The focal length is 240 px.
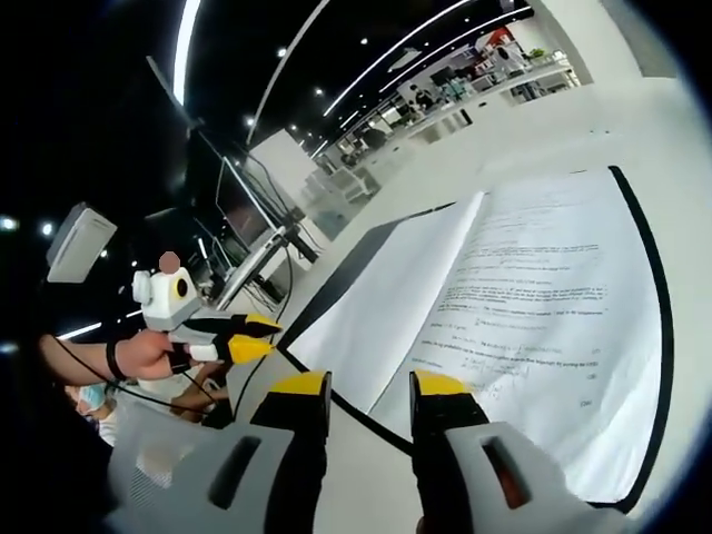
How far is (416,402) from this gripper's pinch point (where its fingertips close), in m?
0.045

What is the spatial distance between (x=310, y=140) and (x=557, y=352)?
5224mm

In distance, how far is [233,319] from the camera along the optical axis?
26.7 cm

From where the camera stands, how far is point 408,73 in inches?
153.48

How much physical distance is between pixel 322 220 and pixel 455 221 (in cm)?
402.3

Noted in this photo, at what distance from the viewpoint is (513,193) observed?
0.757ft

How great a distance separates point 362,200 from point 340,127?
8.006 ft

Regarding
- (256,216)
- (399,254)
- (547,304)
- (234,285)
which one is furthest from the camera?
(256,216)

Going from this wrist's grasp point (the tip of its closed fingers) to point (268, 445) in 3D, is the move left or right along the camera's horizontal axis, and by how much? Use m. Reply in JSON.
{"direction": "left", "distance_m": 0.031}

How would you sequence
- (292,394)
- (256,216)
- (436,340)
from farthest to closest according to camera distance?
(256,216)
(436,340)
(292,394)

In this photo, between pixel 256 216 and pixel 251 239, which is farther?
pixel 251 239

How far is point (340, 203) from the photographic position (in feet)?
11.798

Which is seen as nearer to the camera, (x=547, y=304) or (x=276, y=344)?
(x=547, y=304)

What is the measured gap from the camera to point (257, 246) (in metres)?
0.616

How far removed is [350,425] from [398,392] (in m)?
0.055

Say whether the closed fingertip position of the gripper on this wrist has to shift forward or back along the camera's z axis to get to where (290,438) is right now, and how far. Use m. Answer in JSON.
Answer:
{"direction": "back", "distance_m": 0.073}

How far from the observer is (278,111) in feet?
11.732

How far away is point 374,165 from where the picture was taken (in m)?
2.691

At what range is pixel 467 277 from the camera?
0.195 metres

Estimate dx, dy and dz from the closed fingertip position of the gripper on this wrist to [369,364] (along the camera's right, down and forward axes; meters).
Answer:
(0.000, 0.021, 0.074)

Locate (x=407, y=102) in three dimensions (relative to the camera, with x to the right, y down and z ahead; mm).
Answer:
(923, -3651, 4059)

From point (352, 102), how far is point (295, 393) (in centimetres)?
553.9

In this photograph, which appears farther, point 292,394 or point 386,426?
point 386,426

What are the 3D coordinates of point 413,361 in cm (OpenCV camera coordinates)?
(3.7, 6.8, 16.9)

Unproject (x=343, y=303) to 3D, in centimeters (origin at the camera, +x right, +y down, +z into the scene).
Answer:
(-3.1, 4.4, 33.4)

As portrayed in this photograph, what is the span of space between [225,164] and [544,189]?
2.130ft

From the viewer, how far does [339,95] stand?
3.935 meters
